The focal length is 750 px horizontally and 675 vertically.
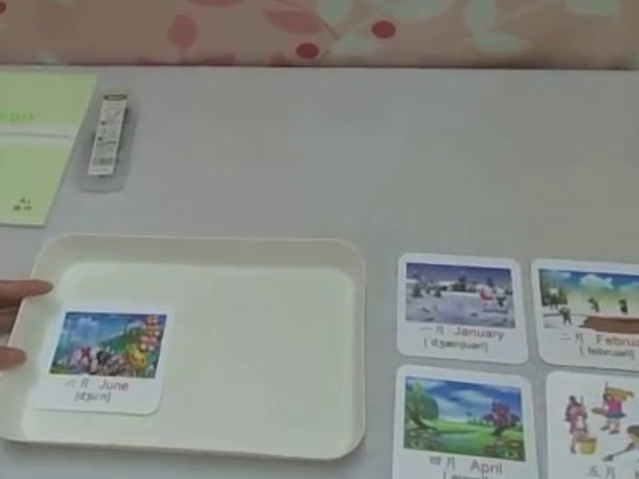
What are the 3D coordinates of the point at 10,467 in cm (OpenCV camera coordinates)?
(-22.4, 18.1, 55.1)

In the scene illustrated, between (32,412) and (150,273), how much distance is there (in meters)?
0.149

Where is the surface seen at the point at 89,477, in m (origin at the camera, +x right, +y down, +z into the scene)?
(-0.165, 0.186, 0.547)

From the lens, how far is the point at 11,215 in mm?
671

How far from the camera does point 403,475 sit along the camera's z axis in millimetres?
548

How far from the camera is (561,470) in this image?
0.551 m

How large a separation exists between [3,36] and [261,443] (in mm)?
536

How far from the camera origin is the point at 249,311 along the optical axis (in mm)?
612

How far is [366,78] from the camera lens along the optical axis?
794mm

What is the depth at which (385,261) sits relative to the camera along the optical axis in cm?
64.1

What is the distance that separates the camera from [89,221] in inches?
26.13

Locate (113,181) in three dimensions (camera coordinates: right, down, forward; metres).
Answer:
(-0.194, -0.060, 0.690)

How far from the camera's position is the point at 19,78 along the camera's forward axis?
2.508ft

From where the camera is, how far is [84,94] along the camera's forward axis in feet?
2.449
